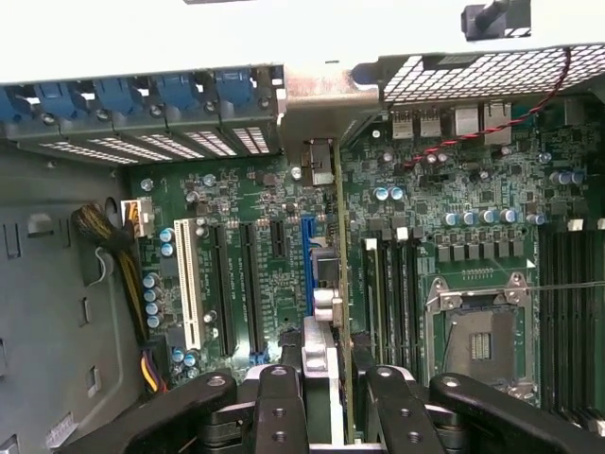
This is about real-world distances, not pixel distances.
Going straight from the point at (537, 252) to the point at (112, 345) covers 0.29 m.
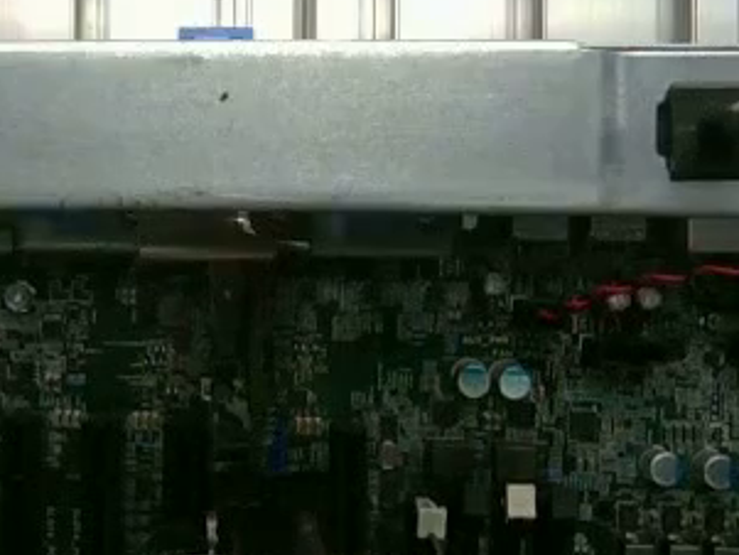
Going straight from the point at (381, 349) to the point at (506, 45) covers 0.16 m.
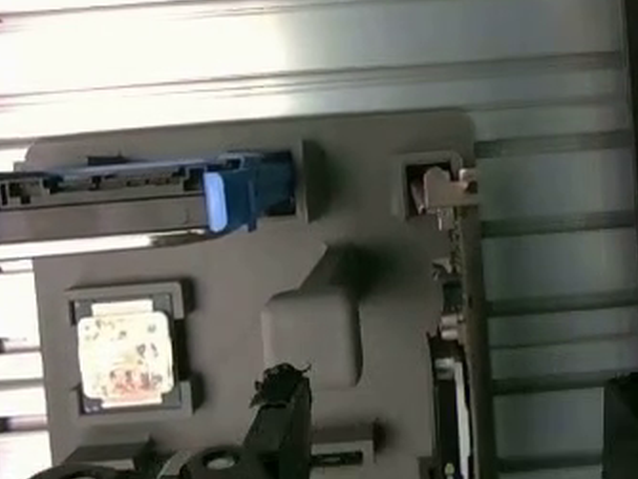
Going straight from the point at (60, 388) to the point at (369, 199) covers 0.18 m.
